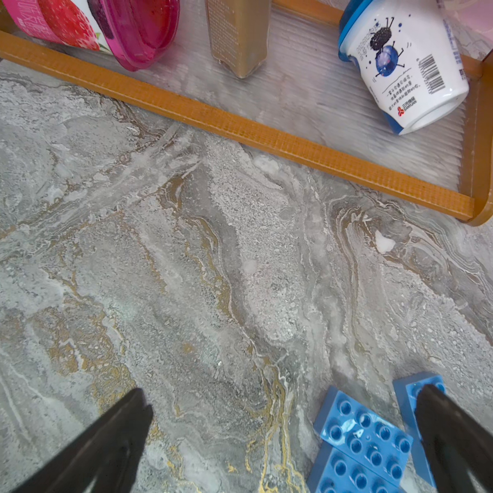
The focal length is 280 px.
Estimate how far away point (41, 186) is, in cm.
22.2
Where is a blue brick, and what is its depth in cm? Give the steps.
Location: (348, 425)
Edge pixels: (321, 408), (406, 463)
Size in the image = √((406 - 321)² + (463 - 408)²) = 101 px
Actual size ≈ 6.8 cm
Distance from the camera = focal length × actual size / size in the image = 280 × 6.8 / 101 = 18.9 cm
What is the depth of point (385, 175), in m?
0.254
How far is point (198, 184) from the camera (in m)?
0.244
